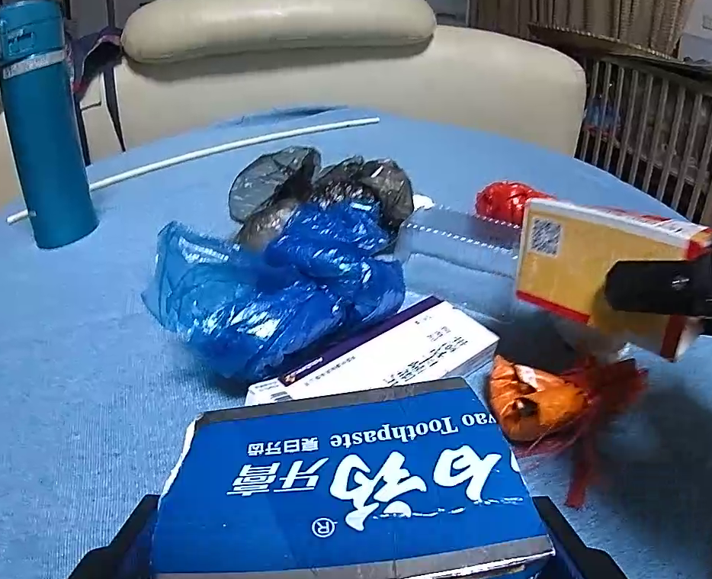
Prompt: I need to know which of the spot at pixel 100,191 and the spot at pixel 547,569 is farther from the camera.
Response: the spot at pixel 100,191

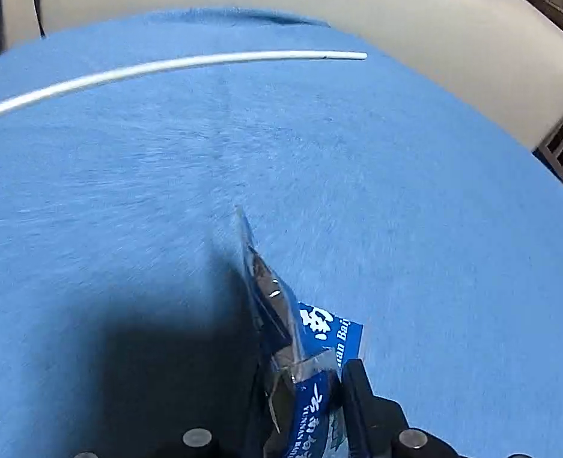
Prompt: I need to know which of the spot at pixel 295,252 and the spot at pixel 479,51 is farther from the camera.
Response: the spot at pixel 479,51

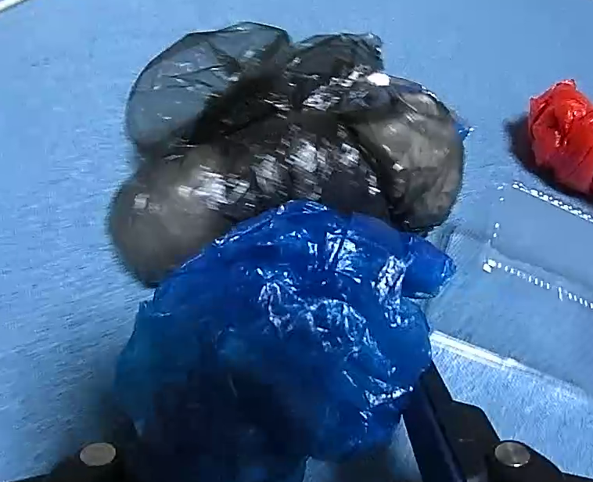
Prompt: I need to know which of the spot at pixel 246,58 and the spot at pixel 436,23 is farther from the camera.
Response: the spot at pixel 436,23

